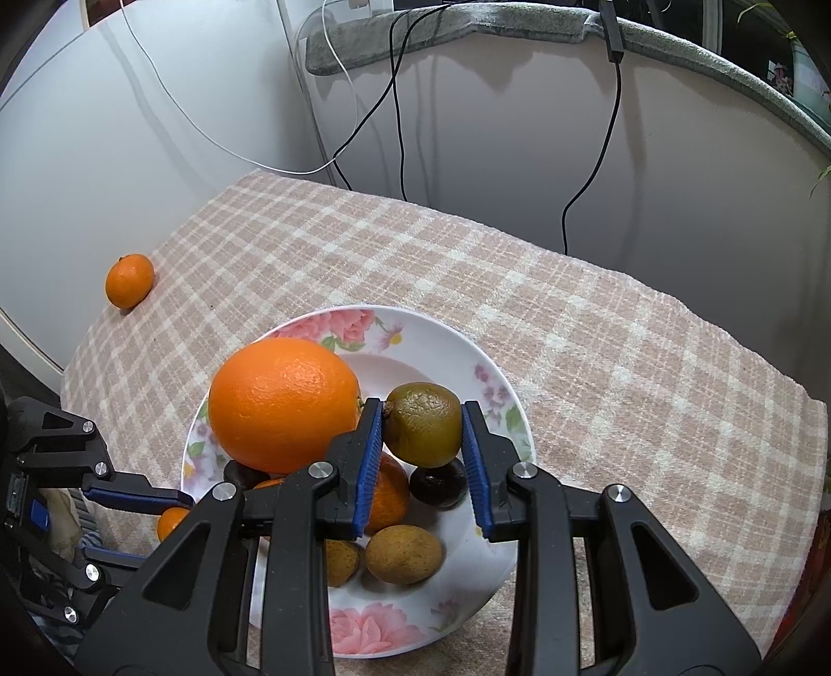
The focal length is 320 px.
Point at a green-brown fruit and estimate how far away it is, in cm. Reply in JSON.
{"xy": [422, 414], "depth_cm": 10.9}
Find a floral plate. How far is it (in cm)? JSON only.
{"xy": [390, 348], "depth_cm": 17.2}
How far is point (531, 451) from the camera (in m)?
0.119
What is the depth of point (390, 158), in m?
0.464
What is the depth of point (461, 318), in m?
0.205
